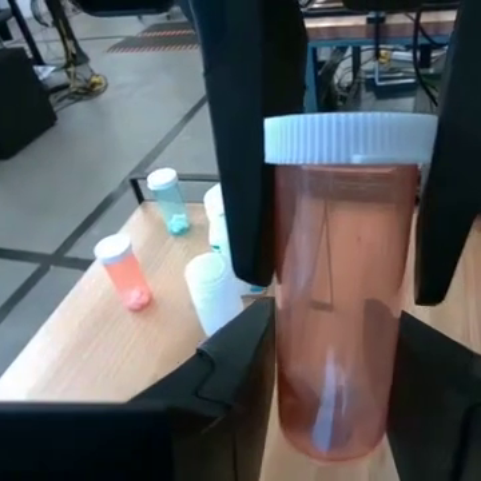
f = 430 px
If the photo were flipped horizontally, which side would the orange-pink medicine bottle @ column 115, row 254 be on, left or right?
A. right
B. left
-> A. right
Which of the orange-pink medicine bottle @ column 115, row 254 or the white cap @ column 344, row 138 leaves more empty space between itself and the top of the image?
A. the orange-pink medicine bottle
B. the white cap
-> A. the orange-pink medicine bottle
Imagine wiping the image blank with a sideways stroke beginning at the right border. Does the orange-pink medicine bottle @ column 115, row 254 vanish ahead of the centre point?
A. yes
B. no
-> B. no
